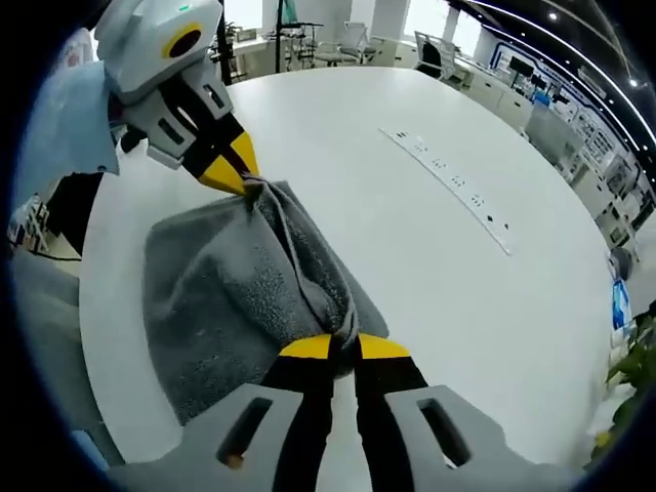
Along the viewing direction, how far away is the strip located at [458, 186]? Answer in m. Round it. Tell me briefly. 0.27 metres from the camera.
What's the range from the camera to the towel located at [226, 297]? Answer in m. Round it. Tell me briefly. Close to 0.13 metres.
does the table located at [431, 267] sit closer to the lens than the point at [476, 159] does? yes
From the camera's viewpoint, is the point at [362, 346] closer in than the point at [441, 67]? yes
